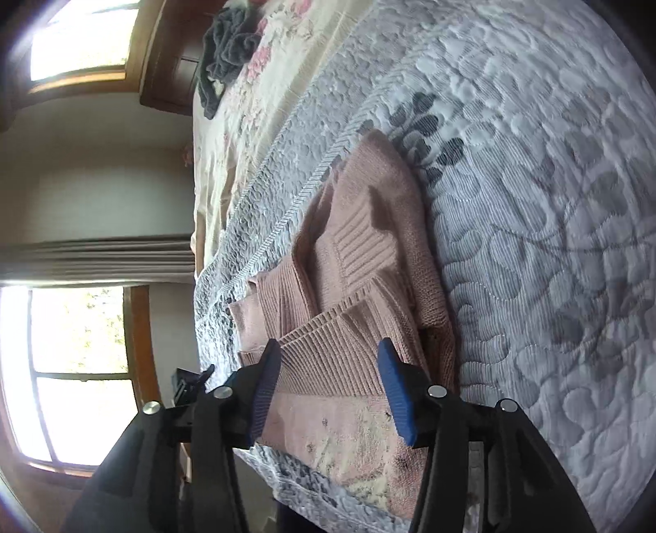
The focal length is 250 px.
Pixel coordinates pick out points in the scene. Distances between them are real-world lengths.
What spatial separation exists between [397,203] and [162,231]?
69.52 inches

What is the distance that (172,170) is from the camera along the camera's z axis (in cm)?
167.1

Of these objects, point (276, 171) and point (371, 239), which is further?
point (276, 171)

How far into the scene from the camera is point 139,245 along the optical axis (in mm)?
1281

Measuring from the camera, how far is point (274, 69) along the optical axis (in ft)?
1.453

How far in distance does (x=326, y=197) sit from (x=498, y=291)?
0.198 m

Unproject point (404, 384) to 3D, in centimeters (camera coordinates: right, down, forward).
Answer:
(2.9, 4.0, 8.6)

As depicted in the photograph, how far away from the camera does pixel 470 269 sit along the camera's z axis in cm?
13.7

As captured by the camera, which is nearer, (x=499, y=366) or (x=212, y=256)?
(x=499, y=366)

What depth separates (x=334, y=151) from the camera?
0.880 ft

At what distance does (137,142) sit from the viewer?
58.06 inches

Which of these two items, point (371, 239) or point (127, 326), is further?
point (127, 326)

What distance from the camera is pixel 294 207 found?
37.5 centimetres

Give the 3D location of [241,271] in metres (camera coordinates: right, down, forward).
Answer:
(-0.213, -0.018, 0.592)

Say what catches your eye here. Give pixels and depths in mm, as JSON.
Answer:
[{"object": "grey quilted bed", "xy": [533, 205], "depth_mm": 97}]

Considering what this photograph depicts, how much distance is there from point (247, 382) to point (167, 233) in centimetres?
178.3

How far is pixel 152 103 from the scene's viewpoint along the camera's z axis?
112.7 centimetres

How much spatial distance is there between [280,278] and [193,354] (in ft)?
4.734
